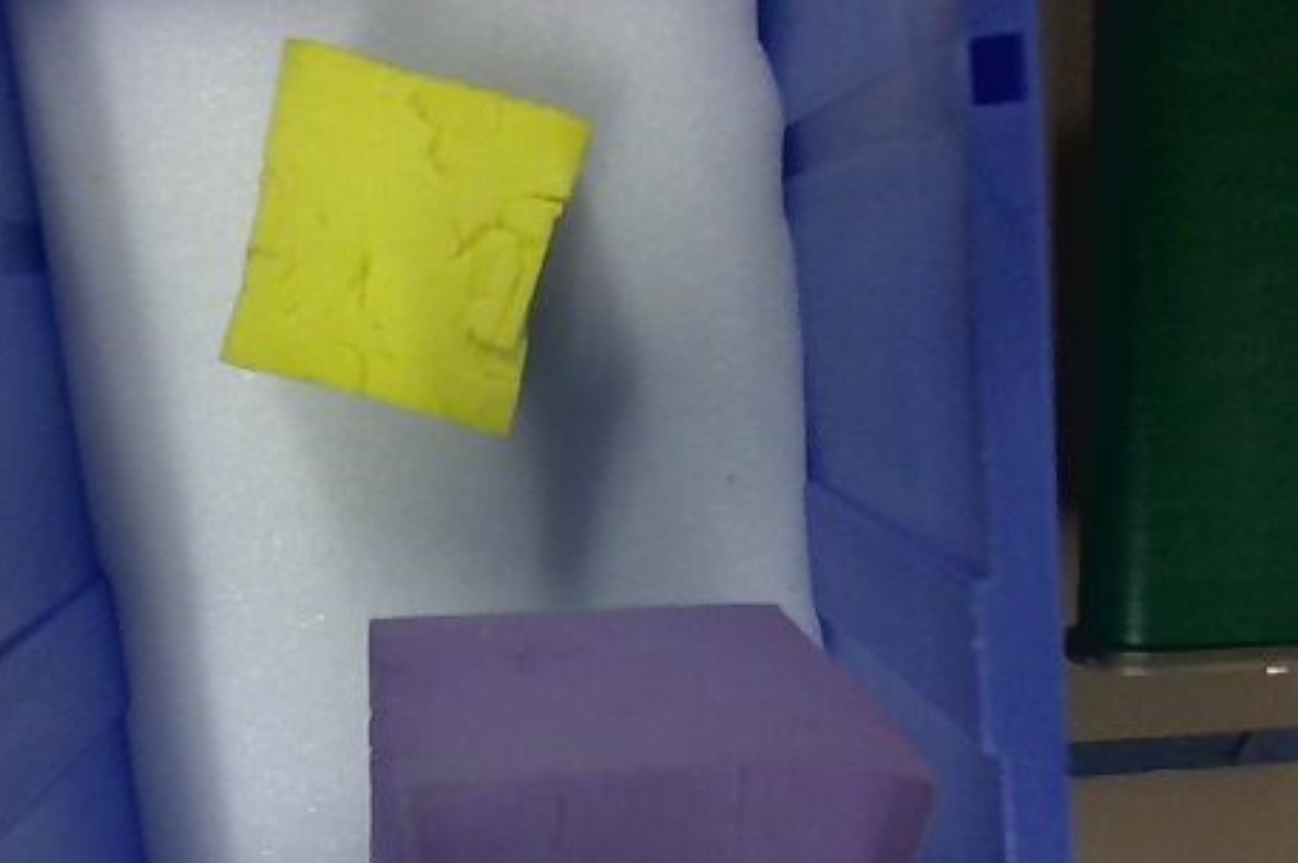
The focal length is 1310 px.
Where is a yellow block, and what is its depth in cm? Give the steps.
Position in the image: (418, 188)
Endpoints: (358, 390), (440, 80)
Size in the image = sqrt((440 - 358)^2 + (390 - 80)^2) = 321 px
Physical size: about 5.9 cm
Depth = focal length * physical size / size in the image = 1310 * 5.9 / 321 = 24.1 cm
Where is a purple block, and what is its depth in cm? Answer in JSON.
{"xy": [646, 810], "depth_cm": 13.7}
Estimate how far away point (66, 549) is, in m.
0.297
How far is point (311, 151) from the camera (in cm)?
24.2
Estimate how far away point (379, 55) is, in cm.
29.7
